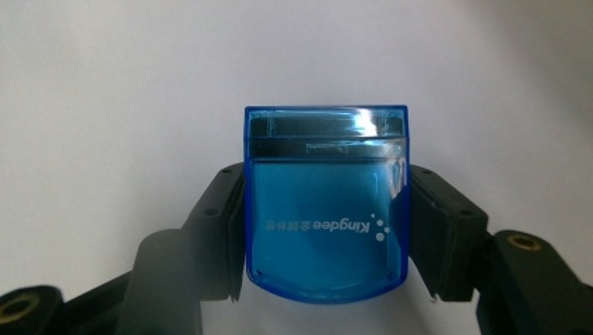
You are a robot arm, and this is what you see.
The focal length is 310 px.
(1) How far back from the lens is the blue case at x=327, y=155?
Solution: Roughly 84 millimetres.
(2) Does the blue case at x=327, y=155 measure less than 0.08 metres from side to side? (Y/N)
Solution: Y.
